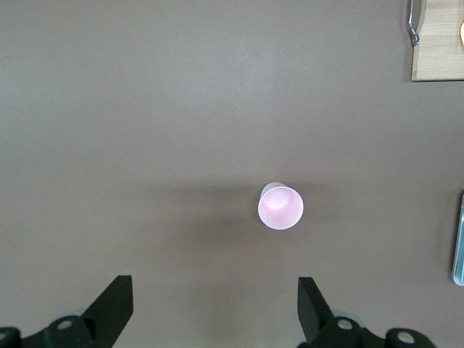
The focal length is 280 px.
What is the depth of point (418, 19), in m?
0.488
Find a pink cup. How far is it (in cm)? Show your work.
Position in the image: (280, 203)
Edge pixels: (270, 227), (289, 188)
Apparent size = √((289 − 270)² + (227 − 188)²) = 43 px
Real size ≈ 8.5 cm
Distance from the camera = focal length × real size ÷ apparent size = 280 × 8.5 ÷ 43 = 55.3 cm
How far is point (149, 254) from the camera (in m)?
0.593
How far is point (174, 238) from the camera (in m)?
0.584
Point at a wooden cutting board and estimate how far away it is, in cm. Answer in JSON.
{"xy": [438, 52], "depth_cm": 49.5}
